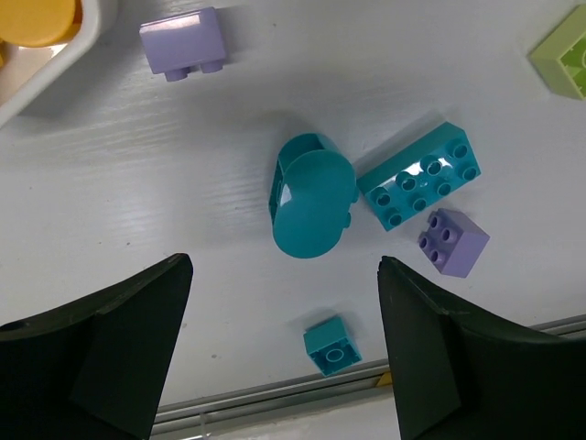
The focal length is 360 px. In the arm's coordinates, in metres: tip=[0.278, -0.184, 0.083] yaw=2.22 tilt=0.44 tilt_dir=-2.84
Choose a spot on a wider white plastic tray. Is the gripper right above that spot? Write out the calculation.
Wider white plastic tray: pixel (25, 61)
Where the gripper would land: (265, 199)
Error right in the image ≈ -0.108 m
Error up in the image ≈ 0.073 m
Image right, in the arm's axes = (cos(yaw), sin(yaw)) = (cos(2.22), sin(2.22)) = (-0.605, 0.797)
Image up, in the arm's axes = (-sin(yaw), cos(yaw)) = (-0.797, -0.605)
Move = error right · image right + error up · image up = -0.108 · (-0.605, 0.797) + 0.073 · (-0.797, -0.605) = (0.007, -0.130) m
Target = tip + move = (0.278, -0.184) + (0.007, -0.130) = (0.285, -0.314) m
Distance to move = √(0.007² + (-0.130)²) = 0.130 m
Lined up (within 0.02 m)? 0.130 ≥ 0.02, so no
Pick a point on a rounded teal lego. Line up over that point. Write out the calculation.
Rounded teal lego: pixel (314, 192)
Where the gripper would land: (265, 199)
Error right in the image ≈ 0.023 m
Error up in the image ≈ 0.012 m
Image right, in the arm's axes = (cos(yaw), sin(yaw)) = (cos(2.22), sin(2.22)) = (-0.605, 0.797)
Image up, in the arm's axes = (-sin(yaw), cos(yaw)) = (-0.797, -0.605)
Move = error right · image right + error up · image up = 0.023 · (-0.605, 0.797) + 0.012 · (-0.797, -0.605) = (-0.023, 0.011) m
Target = tip + move = (0.278, -0.184) + (-0.023, 0.011) = (0.255, -0.173) m
Distance to move = √((-0.023)² + 0.011²) = 0.025 m
Lined up to begin with (within 0.02 m)? 0.025 ≥ 0.02, so no
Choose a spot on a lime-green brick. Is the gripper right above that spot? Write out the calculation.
Lime-green brick: pixel (558, 59)
Where the gripper would land: (265, 199)
Error right in the image ≈ 0.145 m
Error up in the image ≈ 0.076 m
Image right, in the arm's axes = (cos(yaw), sin(yaw)) = (cos(2.22), sin(2.22)) = (-0.605, 0.797)
Image up, in the arm's axes = (-sin(yaw), cos(yaw)) = (-0.797, -0.605)
Move = error right · image right + error up · image up = 0.145 · (-0.605, 0.797) + 0.076 · (-0.797, -0.605) = (-0.148, 0.070) m
Target = tip + move = (0.278, -0.184) + (-0.148, 0.070) = (0.130, -0.114) m
Distance to move = √((-0.148)² + 0.070²) = 0.164 m
Lined up (within 0.02 m)? 0.164 ≥ 0.02, so no
